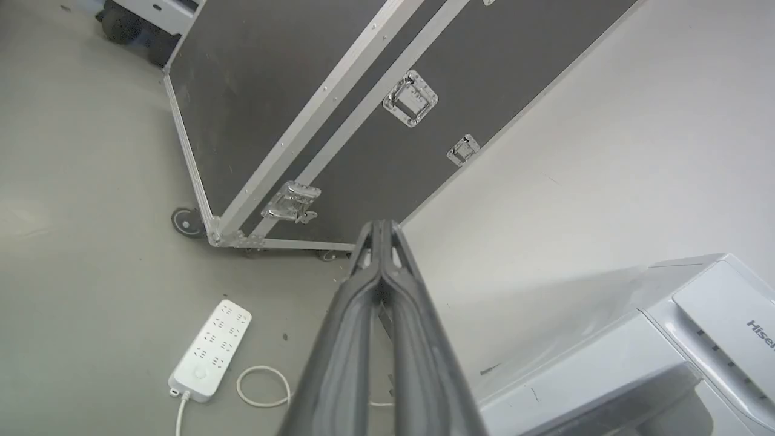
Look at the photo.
Prompt: Width across the white power strip, please.
(A) 0.10 metres
(B) 0.22 metres
(C) 0.02 metres
(D) 0.05 metres
Response: A

Prompt: How long is the white power strip physically?
(A) 0.08 metres
(B) 0.15 metres
(C) 0.05 metres
(D) 0.25 metres
Response: D

